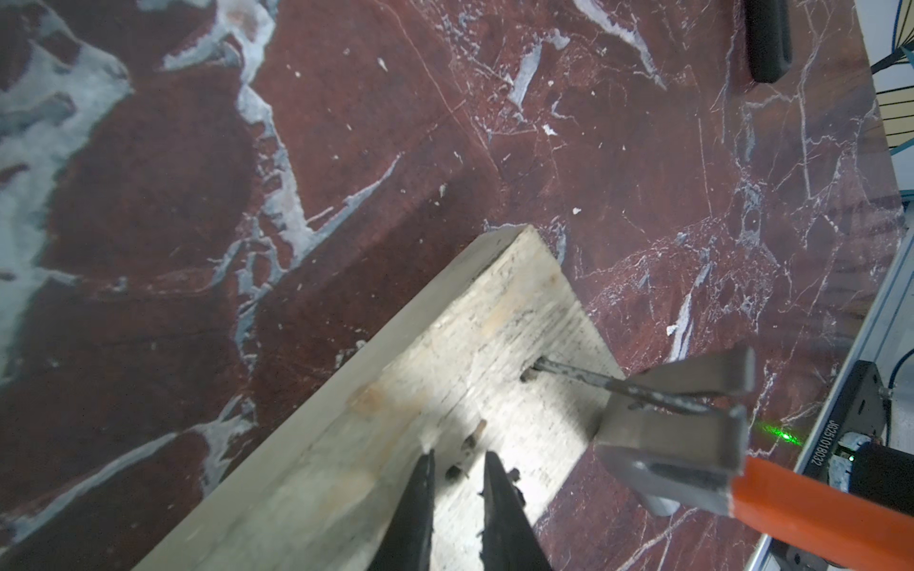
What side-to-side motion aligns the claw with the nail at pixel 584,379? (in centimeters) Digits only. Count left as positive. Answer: -4.4
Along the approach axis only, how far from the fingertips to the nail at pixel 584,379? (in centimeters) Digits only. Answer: 2.3
